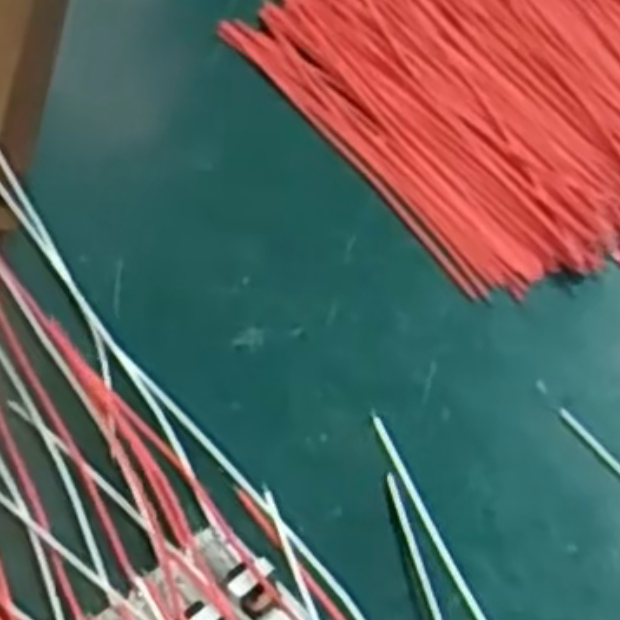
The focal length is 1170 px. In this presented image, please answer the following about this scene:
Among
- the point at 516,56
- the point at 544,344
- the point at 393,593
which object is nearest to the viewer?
the point at 393,593

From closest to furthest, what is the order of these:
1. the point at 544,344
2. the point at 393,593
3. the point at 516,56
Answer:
the point at 393,593 < the point at 544,344 < the point at 516,56

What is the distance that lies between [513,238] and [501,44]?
3.04 inches

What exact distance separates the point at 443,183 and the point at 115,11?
142 mm

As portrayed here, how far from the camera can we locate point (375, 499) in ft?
0.97

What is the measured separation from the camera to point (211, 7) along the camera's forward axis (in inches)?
16.14

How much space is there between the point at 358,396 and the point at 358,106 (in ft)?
0.36

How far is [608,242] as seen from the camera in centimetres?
33.4

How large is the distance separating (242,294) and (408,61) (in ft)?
0.34

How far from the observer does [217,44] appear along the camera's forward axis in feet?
1.32

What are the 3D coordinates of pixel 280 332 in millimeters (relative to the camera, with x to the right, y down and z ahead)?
(-8, 6, 329)

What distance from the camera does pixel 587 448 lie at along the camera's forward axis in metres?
0.30

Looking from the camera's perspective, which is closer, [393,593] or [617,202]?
[393,593]

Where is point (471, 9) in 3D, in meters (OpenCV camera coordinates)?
(0.054, -0.101, 0.389)

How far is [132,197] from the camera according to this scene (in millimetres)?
366

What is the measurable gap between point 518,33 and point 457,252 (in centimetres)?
8.6

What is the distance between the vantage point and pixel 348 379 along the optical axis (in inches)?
12.53

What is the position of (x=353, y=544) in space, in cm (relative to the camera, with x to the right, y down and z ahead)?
(1.1, 5.8, 29.1)

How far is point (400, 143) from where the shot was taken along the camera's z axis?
364 millimetres

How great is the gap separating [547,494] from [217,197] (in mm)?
138

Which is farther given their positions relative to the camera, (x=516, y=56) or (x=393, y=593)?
(x=516, y=56)

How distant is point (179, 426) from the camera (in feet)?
1.02

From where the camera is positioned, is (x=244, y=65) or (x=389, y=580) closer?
(x=389, y=580)
